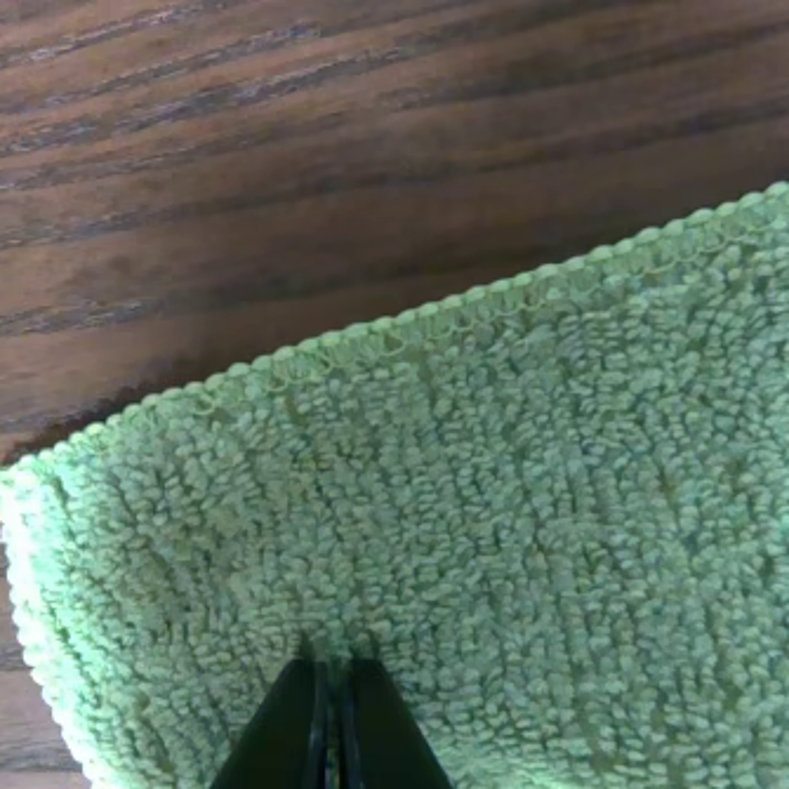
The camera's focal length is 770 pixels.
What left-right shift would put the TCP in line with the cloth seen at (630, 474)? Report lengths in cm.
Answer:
right by 3.5
